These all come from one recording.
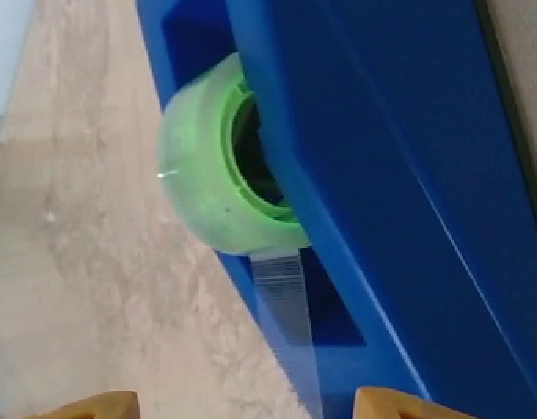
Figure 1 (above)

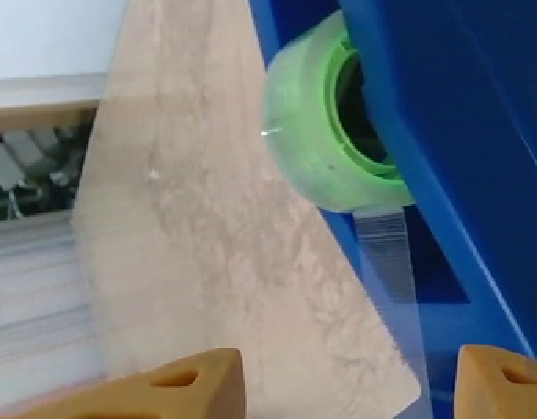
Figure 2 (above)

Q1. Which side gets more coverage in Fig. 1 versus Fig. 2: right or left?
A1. right

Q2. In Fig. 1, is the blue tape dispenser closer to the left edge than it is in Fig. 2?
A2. yes

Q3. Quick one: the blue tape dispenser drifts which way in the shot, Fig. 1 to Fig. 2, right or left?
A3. right

